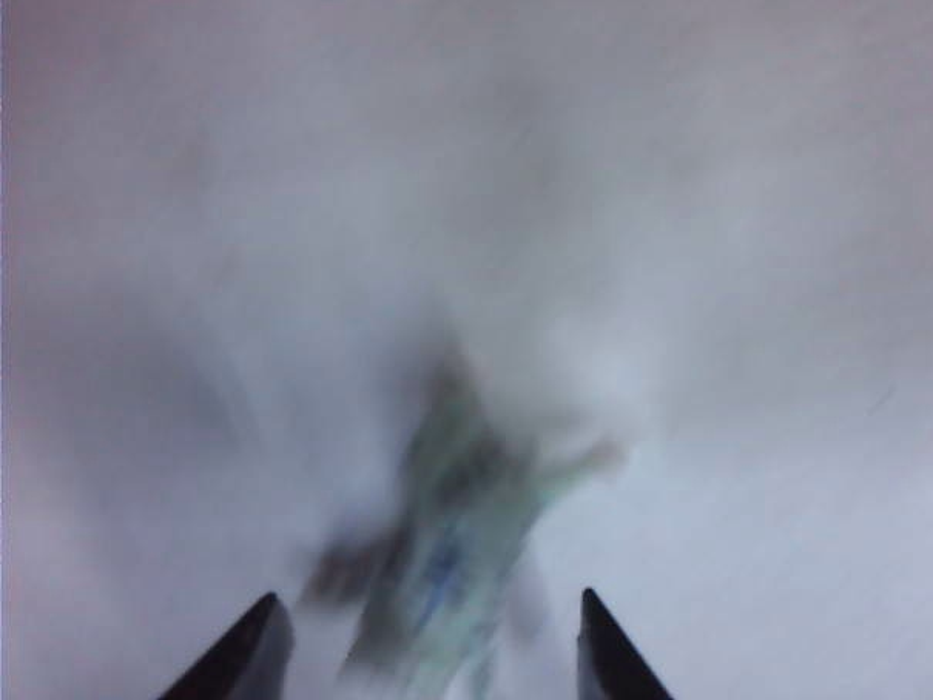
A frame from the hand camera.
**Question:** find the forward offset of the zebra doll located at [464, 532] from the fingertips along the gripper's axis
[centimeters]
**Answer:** approximately 2.9 centimeters

